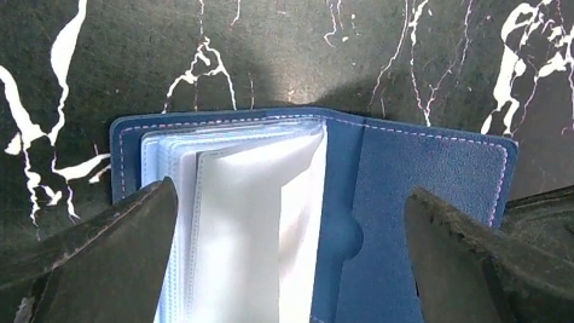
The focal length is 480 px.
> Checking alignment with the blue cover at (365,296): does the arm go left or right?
Right.
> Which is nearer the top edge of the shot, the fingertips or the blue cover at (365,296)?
The fingertips.
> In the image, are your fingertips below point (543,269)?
No.
